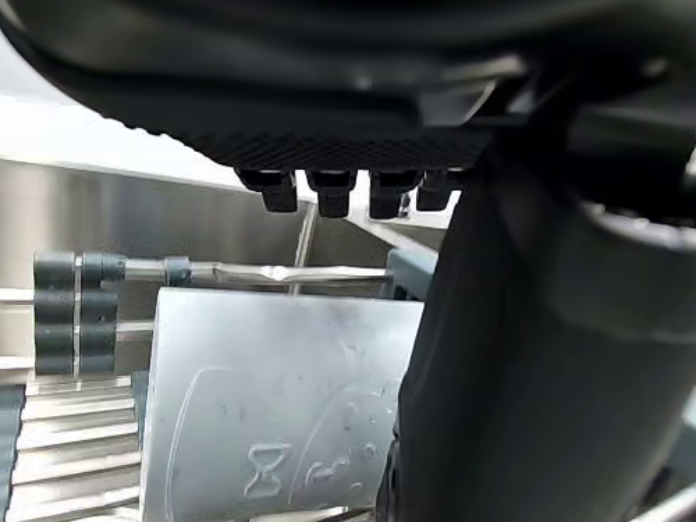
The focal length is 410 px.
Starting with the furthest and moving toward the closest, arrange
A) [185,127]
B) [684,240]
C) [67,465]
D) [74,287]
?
[74,287], [67,465], [185,127], [684,240]

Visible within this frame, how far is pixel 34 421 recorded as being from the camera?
0.445ft

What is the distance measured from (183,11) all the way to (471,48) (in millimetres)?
32

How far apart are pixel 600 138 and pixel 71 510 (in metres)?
0.16

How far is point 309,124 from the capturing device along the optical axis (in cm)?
5.9

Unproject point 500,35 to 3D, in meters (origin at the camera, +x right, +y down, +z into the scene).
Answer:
(0.016, -0.024, 0.045)

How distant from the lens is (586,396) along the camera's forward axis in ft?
0.16

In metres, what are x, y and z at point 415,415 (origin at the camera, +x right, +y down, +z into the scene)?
(0.011, 0.025, 0.065)

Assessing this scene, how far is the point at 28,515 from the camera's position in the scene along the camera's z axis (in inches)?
4.15

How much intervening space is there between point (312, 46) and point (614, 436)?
2.28 inches

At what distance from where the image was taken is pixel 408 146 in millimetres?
65

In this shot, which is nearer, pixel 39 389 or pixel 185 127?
pixel 185 127

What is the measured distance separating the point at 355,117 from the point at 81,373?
14.1cm

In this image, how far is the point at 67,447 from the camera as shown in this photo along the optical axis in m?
0.14

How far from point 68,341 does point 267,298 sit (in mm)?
114

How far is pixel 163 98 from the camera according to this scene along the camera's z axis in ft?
0.18

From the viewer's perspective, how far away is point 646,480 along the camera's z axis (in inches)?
2.17

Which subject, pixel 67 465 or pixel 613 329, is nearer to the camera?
pixel 613 329

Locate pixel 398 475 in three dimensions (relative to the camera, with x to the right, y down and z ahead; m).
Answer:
(0.009, 0.037, 0.070)

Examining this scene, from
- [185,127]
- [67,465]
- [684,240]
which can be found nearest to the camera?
[684,240]

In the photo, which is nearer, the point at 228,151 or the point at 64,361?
the point at 228,151

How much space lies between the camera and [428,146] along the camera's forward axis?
64 millimetres
